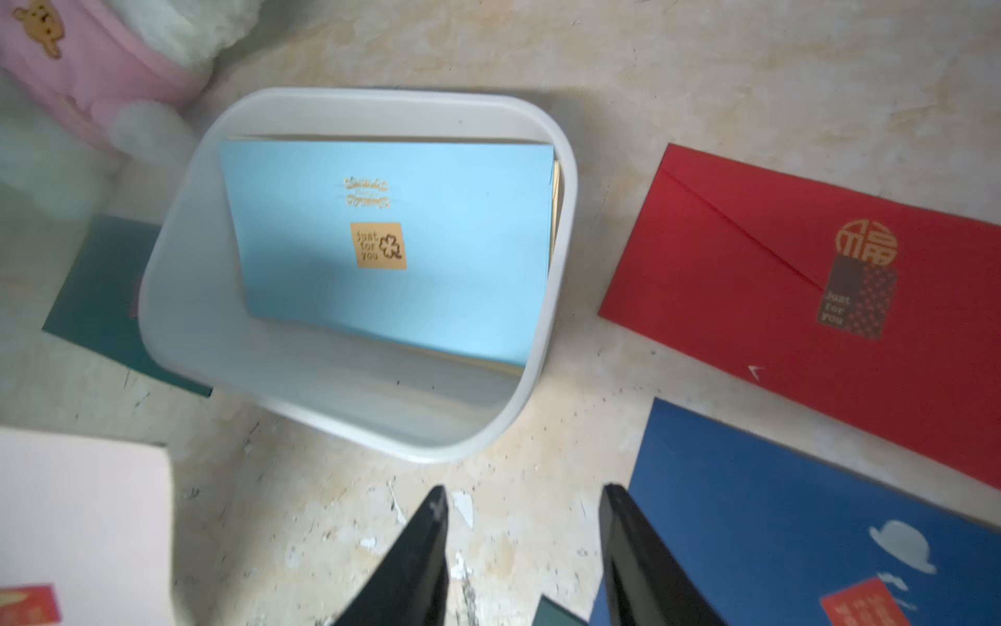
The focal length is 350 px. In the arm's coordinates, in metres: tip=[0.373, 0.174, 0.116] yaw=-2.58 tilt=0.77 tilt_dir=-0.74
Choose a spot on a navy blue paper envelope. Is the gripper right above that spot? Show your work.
Navy blue paper envelope: pixel (758, 514)
Spot straight below the gripper: (562, 459)
Offset right in the picture ≈ 0.092 m
Offset up in the picture ≈ -0.020 m
Picture right, in the arm's axes = (cos(yaw), sin(yaw)) = (cos(-2.58), sin(-2.58)) = (-0.846, -0.533)
Picture up, in the arm's axes = (-sin(yaw), cos(yaw)) = (0.533, -0.846)
Move = offset right × picture right + offset up × picture up = 0.092 × (-0.846, -0.533) + (-0.020) × (0.533, -0.846) = (-0.088, -0.032) m
New position = tip + move = (0.373, 0.174) + (-0.088, -0.032) = (0.285, 0.142) m
Length of the move = √((-0.088)² + (-0.032)²) = 0.094 m
Lined up (within 0.02 m)? 0.094 ≥ 0.02, so no
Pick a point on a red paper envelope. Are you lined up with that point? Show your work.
Red paper envelope: pixel (785, 303)
Spot straight below the gripper: (562, 459)
Offset right in the picture ≈ 0.118 m
Offset up in the picture ≈ 0.076 m
Picture right, in the arm's axes = (cos(yaw), sin(yaw)) = (cos(-2.58), sin(-2.58)) = (-0.846, -0.533)
Picture up, in the arm's axes = (-sin(yaw), cos(yaw)) = (0.533, -0.846)
Move = offset right × picture right + offset up × picture up = 0.118 × (-0.846, -0.533) + 0.076 × (0.533, -0.846) = (-0.059, -0.127) m
New position = tip + move = (0.373, 0.174) + (-0.059, -0.127) = (0.314, 0.047) m
Length of the move = √((-0.059)² + (-0.127)²) = 0.140 m
Lined up (within 0.02 m)? 0.140 ≥ 0.02, so no
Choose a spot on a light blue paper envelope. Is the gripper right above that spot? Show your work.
Light blue paper envelope: pixel (390, 244)
Spot straight below the gripper: (562, 459)
Offset right in the picture ≈ -0.093 m
Offset up in the picture ≈ 0.111 m
Picture right, in the arm's axes = (cos(yaw), sin(yaw)) = (cos(-2.58), sin(-2.58)) = (-0.846, -0.533)
Picture up, in the arm's axes = (-sin(yaw), cos(yaw)) = (0.533, -0.846)
Move = offset right × picture right + offset up × picture up = -0.093 × (-0.846, -0.533) + 0.111 × (0.533, -0.846) = (0.138, -0.044) m
New position = tip + move = (0.373, 0.174) + (0.138, -0.044) = (0.511, 0.130) m
Length of the move = √(0.138² + (-0.044)²) = 0.145 m
Lined up (within 0.02 m)? 0.145 ≥ 0.02, so no
